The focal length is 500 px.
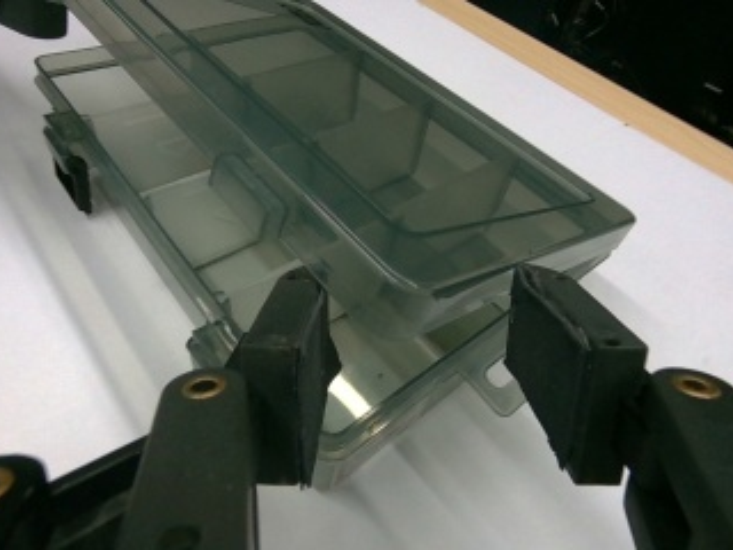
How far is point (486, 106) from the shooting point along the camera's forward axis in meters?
0.307

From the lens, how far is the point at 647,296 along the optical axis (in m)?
0.213

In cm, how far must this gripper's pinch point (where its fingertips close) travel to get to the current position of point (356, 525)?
7.0

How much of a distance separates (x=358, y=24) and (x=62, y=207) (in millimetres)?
252

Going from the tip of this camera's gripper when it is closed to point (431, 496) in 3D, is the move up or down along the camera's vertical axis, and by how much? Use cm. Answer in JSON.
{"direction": "down", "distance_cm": 5.9}

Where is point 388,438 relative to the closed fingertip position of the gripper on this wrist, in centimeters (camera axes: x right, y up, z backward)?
(-0.5, -4.2, -3.4)

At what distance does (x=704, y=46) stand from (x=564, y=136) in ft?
5.277

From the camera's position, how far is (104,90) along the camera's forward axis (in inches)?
8.53

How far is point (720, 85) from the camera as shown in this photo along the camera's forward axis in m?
1.536

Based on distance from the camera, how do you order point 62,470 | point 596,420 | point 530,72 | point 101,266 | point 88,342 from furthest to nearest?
point 530,72, point 101,266, point 88,342, point 62,470, point 596,420

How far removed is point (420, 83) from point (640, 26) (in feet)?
5.942

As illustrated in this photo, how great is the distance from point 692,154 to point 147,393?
379 millimetres

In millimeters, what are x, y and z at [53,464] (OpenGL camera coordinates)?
(-86, -52, -139)

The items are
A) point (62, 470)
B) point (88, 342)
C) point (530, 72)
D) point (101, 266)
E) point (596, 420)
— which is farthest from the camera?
point (530, 72)

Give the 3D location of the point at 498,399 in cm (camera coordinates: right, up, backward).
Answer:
(3.5, -3.3, -13.1)

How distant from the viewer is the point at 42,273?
18.0 cm

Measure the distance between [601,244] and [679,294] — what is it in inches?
3.16

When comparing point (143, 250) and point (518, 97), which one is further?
point (518, 97)

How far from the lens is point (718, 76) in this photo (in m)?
1.513

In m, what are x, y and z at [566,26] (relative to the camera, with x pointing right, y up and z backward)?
(0.643, 0.797, -1.568)

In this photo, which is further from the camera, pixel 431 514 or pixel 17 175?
pixel 17 175

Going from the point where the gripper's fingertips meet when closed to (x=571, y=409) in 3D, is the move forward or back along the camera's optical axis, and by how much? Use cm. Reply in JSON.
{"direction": "back", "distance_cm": 4.1}

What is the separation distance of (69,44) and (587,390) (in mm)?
331

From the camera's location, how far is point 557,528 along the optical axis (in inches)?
5.67

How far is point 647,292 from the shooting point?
21.5 cm

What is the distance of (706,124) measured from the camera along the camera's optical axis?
1650 millimetres

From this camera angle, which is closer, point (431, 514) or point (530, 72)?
point (431, 514)
